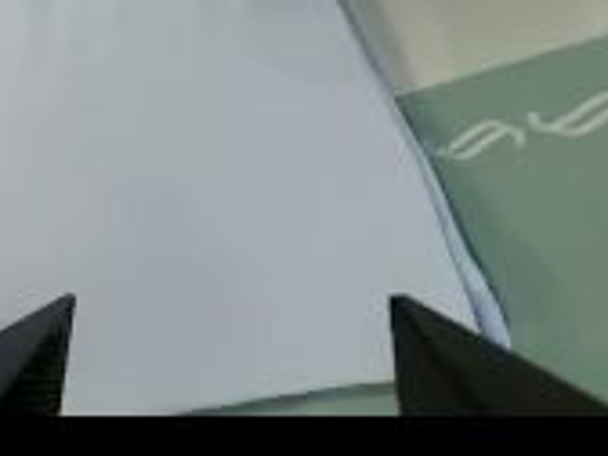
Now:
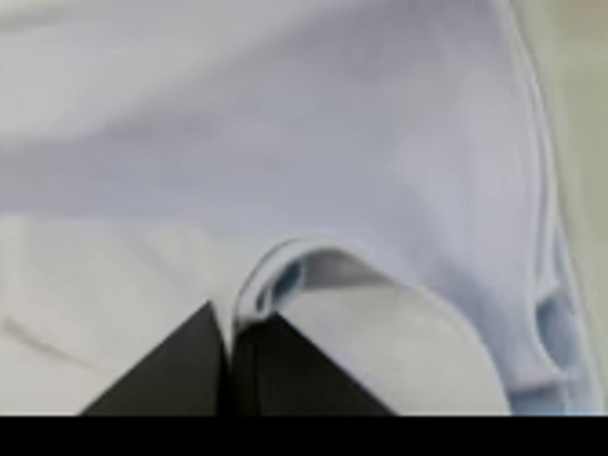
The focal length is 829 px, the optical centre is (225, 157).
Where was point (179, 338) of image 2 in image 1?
on the gripper
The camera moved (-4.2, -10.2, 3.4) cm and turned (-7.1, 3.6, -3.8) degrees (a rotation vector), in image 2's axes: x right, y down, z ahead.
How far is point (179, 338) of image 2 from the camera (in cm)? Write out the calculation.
In image 1: it moves with the camera, so can't triangulate
Estimated depth ≈ 16.7 cm
